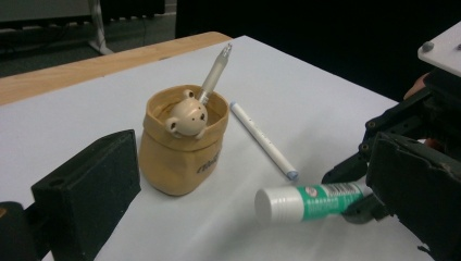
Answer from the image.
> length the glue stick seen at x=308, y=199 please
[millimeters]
~80mm
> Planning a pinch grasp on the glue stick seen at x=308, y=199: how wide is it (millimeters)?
~23mm
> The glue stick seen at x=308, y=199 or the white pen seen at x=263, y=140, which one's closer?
the glue stick
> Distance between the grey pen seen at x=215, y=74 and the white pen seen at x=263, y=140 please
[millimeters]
~114mm
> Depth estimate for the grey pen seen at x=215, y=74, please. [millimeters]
~227mm
